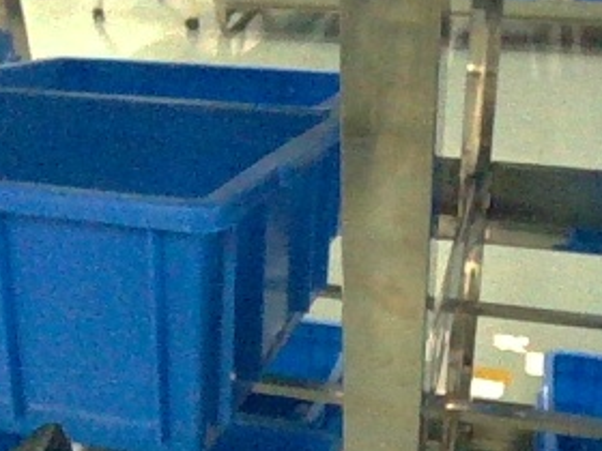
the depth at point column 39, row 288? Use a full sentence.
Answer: The camera is separated from point column 39, row 288 by 524 millimeters.
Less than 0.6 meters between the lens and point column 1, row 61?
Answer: No
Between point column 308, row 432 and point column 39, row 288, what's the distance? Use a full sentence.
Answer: A straight line from point column 308, row 432 to point column 39, row 288 would be 555 millimeters long.
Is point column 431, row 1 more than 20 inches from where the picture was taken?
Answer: No
